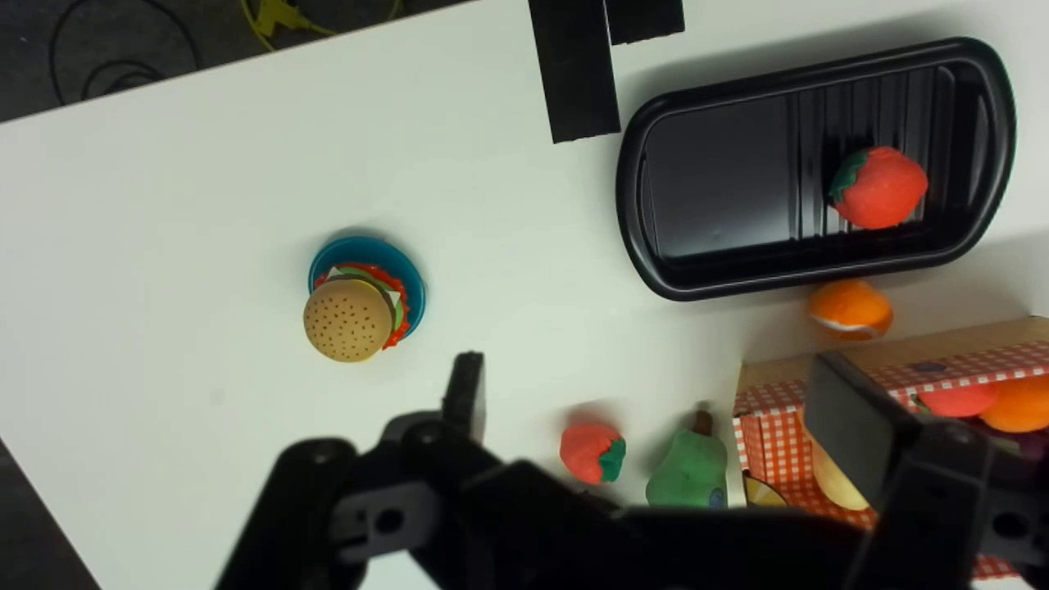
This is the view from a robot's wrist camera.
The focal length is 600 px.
<question>How wide does the strawberry measure?
(A) 5.7 centimetres
(B) 9.3 centimetres
(C) 3.5 centimetres</question>
<answer>A</answer>
<question>I'm trying to figure out if the strawberry or the green pear is closer to the camera. Which?
(A) the strawberry
(B) the green pear</question>
<answer>A</answer>
<question>Measure how far the green pear at (688,471) and the strawberry at (885,188) are from each other.
(A) 12.8 centimetres
(B) 6.3 centimetres
(C) 3.1 centimetres
(D) 26.1 centimetres</question>
<answer>D</answer>
